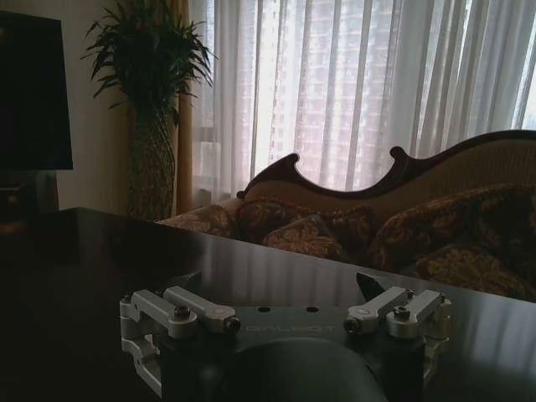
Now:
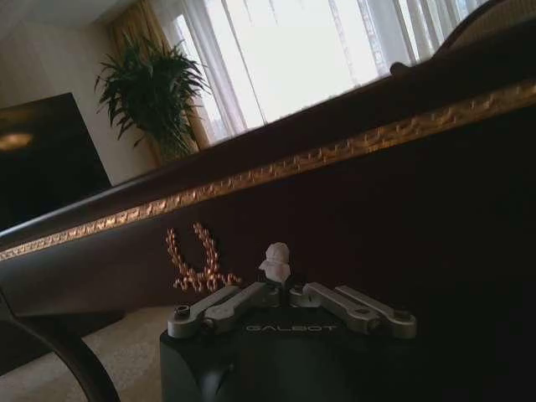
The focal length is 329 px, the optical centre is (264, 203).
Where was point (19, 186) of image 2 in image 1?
out of view
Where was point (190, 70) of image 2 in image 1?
[199, 54]
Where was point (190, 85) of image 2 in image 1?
[193, 70]
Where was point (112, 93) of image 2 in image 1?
[106, 44]
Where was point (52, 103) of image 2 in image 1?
[33, 24]
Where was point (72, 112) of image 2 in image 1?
[53, 44]
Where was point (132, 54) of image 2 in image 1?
[143, 14]
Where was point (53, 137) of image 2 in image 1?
[21, 62]
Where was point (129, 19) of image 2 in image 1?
out of view
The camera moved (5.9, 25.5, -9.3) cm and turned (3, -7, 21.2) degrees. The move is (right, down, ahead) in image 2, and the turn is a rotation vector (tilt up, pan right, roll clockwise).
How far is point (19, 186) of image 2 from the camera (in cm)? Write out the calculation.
In image 1: out of view, so can't triangulate
Depth by eye: about 219.5 cm
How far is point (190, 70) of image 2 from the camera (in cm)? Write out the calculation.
In image 1: (199, 54)
Lens distortion: small
With the camera's turn undone = (199, 54) rotated by (-3, 7, -21.2) degrees = (196, 102)
Parallax in y = 102 - 70 = 32 px
Pixels from centre = 102 - 203 = -101 px
Depth = (focal length * move down - pixels from centre * move ahead) / parallax = (329 * 25.5 - (-101) * (-9.3)) / 32 = (8389.5 - 939.3) / 32 = 7450.2 / 32 = 232.8 cm
